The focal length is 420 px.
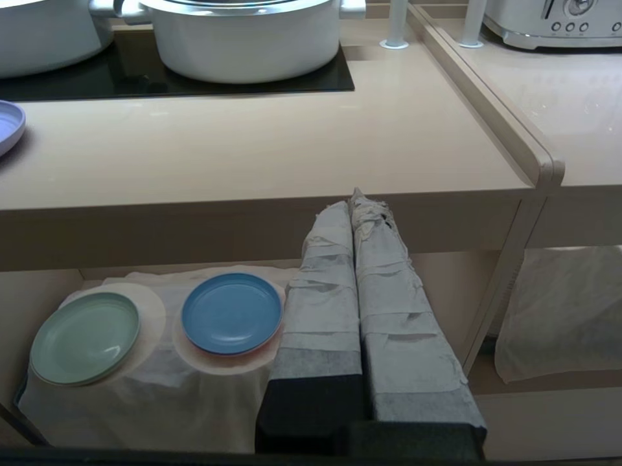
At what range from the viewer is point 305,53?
0.641m

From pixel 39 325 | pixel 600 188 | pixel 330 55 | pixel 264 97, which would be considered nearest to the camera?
pixel 600 188

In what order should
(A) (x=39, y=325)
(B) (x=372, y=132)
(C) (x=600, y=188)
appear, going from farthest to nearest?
1. (A) (x=39, y=325)
2. (B) (x=372, y=132)
3. (C) (x=600, y=188)

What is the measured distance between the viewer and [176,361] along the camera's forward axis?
2.462 feet

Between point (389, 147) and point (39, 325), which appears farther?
point (39, 325)

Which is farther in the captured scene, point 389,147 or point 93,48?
point 93,48

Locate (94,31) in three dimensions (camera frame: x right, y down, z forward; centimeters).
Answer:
(-37.2, -34.7, 71.9)

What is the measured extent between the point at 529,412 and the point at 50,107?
1005 millimetres

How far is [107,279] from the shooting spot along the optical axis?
900 mm

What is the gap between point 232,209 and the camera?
0.439 m

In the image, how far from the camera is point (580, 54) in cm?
75.4

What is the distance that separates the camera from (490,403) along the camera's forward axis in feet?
2.580

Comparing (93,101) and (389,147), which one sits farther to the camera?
(93,101)

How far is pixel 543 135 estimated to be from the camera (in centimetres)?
48.3

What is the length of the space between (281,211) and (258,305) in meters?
0.424

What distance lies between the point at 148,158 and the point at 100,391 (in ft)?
1.496

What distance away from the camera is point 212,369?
2.407 ft

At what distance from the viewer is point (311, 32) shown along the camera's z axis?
2.055ft

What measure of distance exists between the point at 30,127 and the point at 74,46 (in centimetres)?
21.9

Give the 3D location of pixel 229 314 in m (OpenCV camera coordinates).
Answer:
(-0.159, 0.159, 0.813)

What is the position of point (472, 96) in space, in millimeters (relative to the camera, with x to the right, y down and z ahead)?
(230, -195, 589)

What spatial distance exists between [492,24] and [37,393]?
3.509 feet

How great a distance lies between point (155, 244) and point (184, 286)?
0.435m
